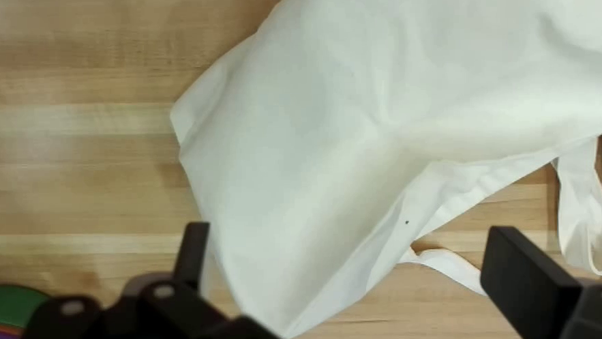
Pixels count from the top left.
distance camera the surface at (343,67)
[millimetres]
I'd estimate 232 mm.
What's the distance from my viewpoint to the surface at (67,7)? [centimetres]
Close to 28.3 cm.
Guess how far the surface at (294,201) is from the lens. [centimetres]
The surface at (294,201) sits about 25.2 cm away.
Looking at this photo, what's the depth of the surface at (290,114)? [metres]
0.237 m from the camera.
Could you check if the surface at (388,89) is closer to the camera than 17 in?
yes
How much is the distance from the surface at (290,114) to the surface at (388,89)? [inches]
About 1.9 in.
